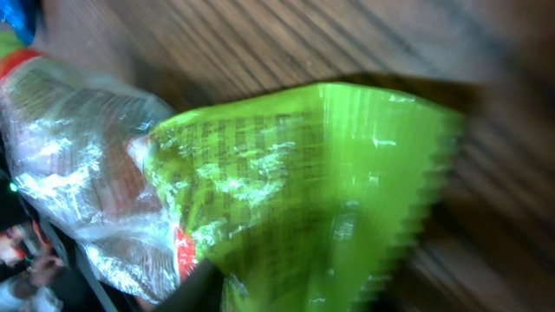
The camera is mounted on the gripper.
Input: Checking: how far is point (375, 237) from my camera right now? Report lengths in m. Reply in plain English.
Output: The depth of point (375, 237) is 0.076 meters.
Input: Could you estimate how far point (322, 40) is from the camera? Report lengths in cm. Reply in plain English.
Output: Point (322, 40) is at a depth of 7.4 centimeters.
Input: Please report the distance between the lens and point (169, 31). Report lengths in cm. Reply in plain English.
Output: Relative to the camera, point (169, 31) sits at a depth of 11.3 centimeters.
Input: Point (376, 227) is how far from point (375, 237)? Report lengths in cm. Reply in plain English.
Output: As the crow flies, point (375, 237) to point (376, 227) is 0.3 centimeters.
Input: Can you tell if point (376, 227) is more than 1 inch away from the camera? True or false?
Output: True.
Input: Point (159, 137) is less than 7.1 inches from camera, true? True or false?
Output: True.
